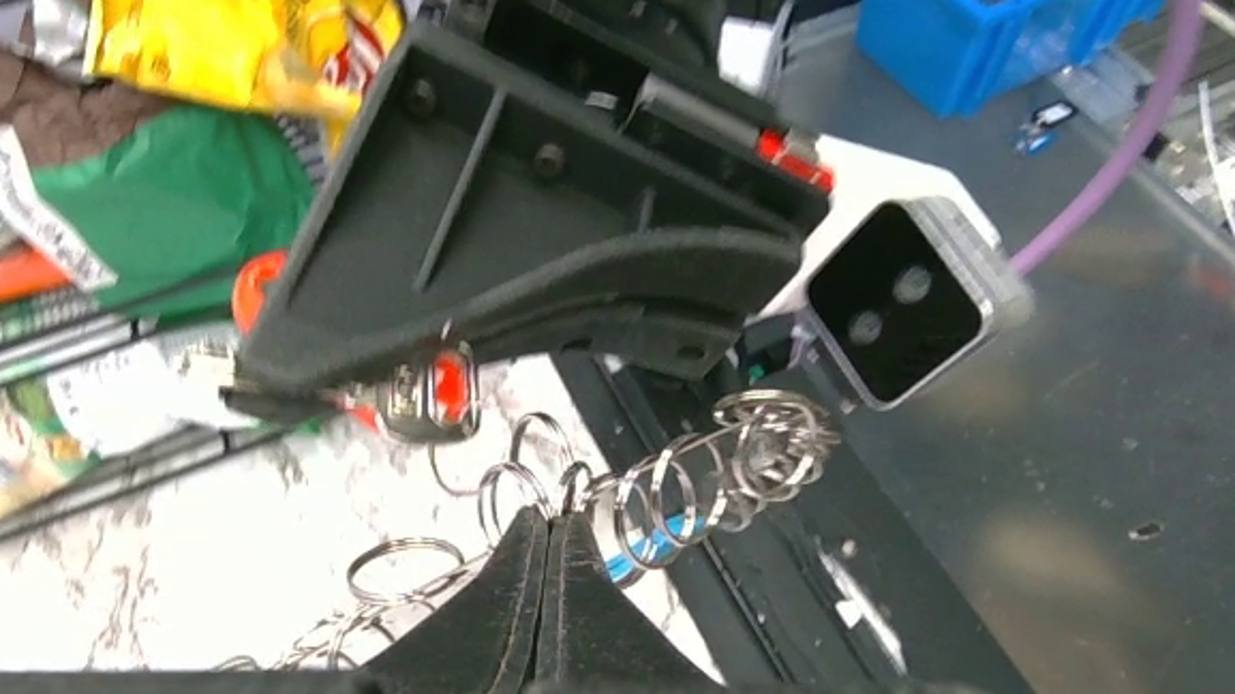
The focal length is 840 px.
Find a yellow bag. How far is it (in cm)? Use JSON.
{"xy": [230, 3], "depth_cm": 39.4}
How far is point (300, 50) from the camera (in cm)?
42.9
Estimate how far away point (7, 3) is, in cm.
49.0
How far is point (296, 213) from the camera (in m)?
0.479
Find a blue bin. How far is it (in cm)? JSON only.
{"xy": [957, 50], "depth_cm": 68.5}
